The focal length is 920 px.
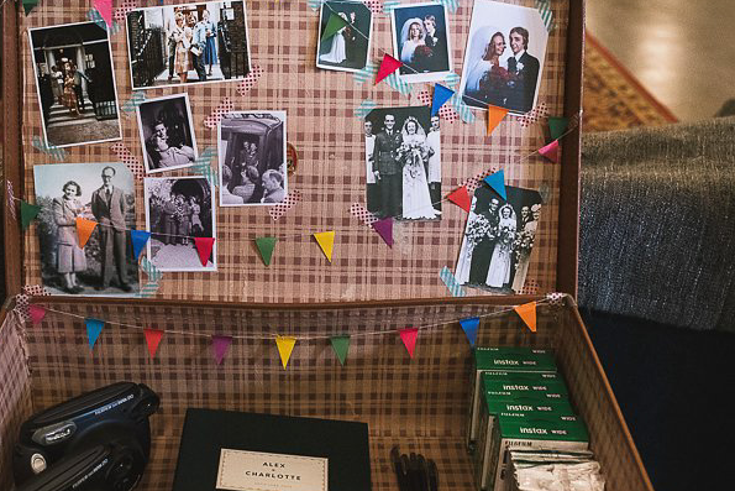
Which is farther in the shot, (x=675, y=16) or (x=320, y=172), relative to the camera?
(x=675, y=16)

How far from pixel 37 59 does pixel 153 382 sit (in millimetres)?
418

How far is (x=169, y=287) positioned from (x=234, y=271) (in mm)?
79

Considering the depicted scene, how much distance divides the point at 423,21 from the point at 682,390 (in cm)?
60

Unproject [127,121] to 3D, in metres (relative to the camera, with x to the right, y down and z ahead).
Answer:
(-0.28, -0.14, 1.05)

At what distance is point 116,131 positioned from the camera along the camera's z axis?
1.05 meters

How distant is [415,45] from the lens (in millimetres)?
1071

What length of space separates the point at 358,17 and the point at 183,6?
201mm

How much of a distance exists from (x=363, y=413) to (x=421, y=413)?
8 centimetres

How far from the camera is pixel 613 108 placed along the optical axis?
11.6 feet

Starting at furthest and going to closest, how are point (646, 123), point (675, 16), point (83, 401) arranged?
point (675, 16) → point (646, 123) → point (83, 401)

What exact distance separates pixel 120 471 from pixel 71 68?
46 cm

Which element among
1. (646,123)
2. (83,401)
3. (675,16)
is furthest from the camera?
(675,16)

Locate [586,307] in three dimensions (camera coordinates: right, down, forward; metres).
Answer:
(0.28, 0.08, 1.20)

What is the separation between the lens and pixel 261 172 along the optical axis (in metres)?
1.08

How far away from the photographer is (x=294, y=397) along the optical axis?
3.85ft

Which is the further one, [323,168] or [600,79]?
[600,79]

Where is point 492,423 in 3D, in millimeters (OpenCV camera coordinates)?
(136, 195, 1020)

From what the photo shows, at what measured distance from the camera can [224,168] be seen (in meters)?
1.07

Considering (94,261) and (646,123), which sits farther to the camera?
(646,123)

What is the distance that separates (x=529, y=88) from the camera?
3.58ft

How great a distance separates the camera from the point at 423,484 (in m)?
1.05

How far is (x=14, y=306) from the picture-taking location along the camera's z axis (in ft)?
3.44
